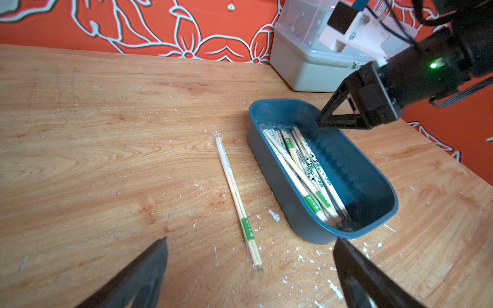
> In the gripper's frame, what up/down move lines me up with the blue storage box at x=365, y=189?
96 mm down.
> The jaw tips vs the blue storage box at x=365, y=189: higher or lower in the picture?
Lower.
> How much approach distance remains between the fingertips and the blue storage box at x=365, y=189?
164 mm.
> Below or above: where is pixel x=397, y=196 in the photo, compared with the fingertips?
Above.
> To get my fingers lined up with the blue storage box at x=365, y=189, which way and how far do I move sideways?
194 mm to the right.
